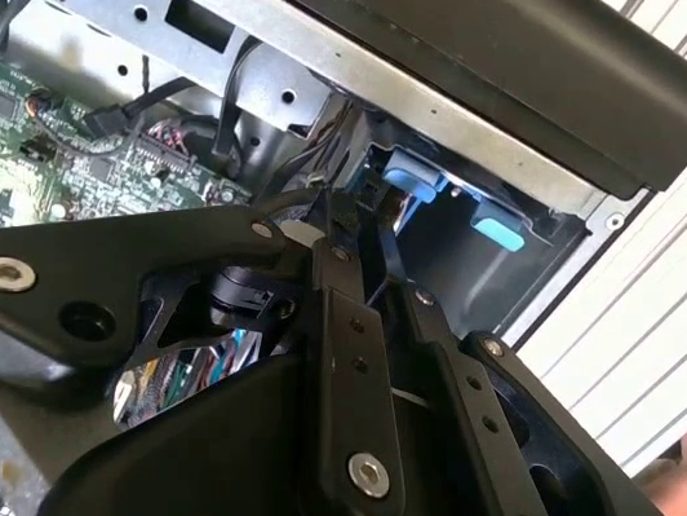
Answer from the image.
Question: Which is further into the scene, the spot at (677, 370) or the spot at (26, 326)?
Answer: spot at (677, 370)

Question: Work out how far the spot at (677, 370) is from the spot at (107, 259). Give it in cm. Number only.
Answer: 42.2

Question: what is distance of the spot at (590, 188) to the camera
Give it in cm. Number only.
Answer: 14.1

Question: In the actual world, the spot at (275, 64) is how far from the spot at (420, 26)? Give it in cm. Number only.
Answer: 8.5

